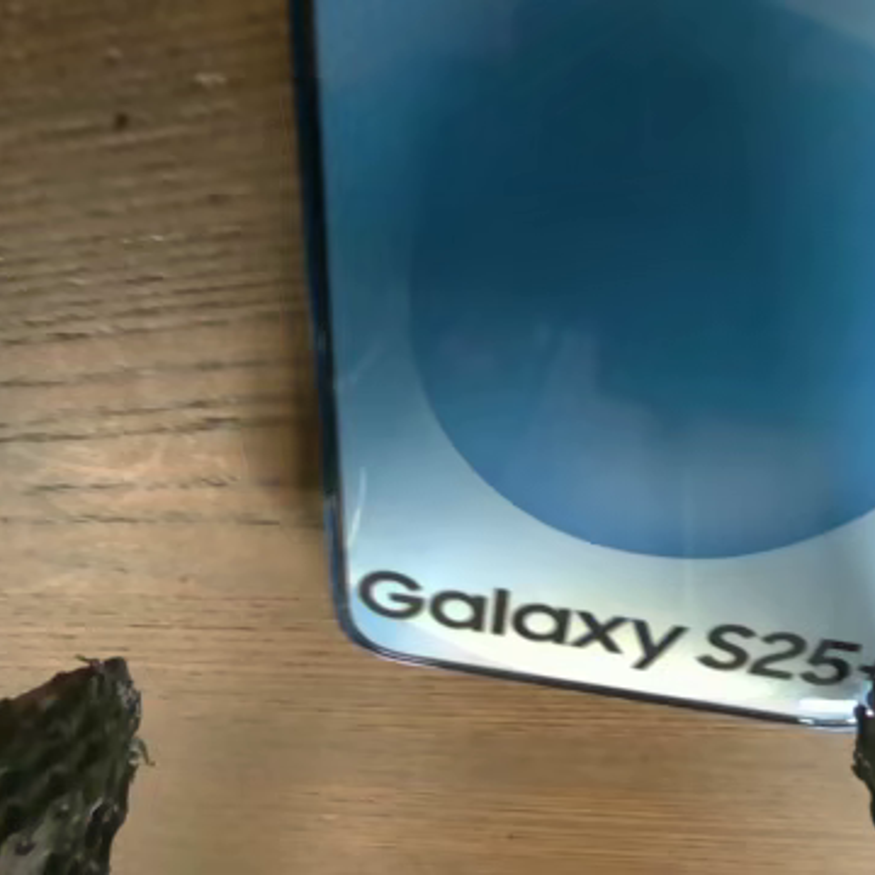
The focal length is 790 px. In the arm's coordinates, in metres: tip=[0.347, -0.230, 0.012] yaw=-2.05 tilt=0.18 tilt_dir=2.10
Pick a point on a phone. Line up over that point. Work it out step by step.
Phone: at (752, 251)
Spot straight below the gripper: (512, 672)
Error right in the picture: about 0.020 m
Error up in the picture: about 0.057 m
Picture right, in the arm's axes = (cos(yaw), sin(yaw)) = (cos(-2.05), sin(-2.05)) = (-0.461, -0.887)
Picture up, in the arm's axes = (-sin(yaw), cos(yaw)) = (0.887, -0.461)
Move = error right * picture right + error up * picture up = 0.020 * (-0.461, -0.887) + 0.057 * (0.887, -0.461) = (0.041, -0.044) m
Goal = tip + move = (0.347, -0.230) + (0.041, -0.044) = (0.388, -0.274) m
Length of the move = sqrt(0.041^2 + (-0.044)^2) = 0.060 m
Lined up before the move (within 0.02 m)? 0.060 >= 0.02, so no
